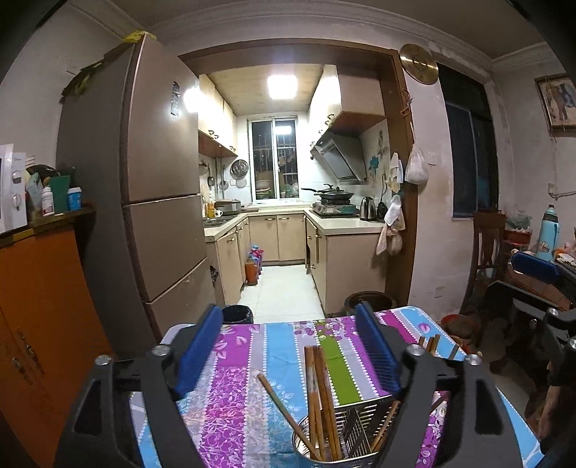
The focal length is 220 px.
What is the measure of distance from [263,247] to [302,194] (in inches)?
41.62

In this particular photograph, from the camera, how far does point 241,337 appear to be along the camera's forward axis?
0.541 metres

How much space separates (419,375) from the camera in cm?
6.0

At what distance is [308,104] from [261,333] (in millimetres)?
3121

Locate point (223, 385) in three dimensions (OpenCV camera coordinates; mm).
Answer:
(-132, 290, 379)

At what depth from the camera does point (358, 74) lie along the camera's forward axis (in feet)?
4.159

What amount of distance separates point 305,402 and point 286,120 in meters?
3.632

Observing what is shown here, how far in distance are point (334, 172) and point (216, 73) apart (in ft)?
5.911

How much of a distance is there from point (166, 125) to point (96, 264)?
637mm

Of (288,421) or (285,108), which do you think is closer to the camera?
(288,421)

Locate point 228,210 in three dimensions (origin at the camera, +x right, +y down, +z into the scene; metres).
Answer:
(-0.774, -0.462, 2.822)

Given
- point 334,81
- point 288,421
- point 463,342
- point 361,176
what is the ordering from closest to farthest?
point 288,421
point 463,342
point 334,81
point 361,176

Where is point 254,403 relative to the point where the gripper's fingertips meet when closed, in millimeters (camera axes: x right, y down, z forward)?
(-61, 263, 206)

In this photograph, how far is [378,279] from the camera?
66.53 inches

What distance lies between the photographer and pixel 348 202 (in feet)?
7.014

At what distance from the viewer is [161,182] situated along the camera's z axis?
74.1cm

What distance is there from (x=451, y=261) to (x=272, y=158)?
2.890 metres

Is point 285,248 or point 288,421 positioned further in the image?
point 285,248

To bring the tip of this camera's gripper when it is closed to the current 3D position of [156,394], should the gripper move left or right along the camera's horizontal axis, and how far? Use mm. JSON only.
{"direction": "left", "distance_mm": 43}

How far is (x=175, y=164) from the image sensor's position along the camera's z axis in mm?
828

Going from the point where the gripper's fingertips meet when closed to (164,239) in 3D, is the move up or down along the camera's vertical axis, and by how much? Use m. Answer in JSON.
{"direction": "up", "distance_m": 0.057}

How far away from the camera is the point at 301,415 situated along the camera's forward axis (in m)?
0.306

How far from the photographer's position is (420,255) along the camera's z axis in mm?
1328

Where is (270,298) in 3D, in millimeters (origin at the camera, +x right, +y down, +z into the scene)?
(-173, 562, 2278)

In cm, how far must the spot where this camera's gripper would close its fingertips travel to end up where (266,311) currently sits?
199.4

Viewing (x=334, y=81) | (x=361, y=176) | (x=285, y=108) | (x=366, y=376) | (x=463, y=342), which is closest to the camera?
(x=366, y=376)
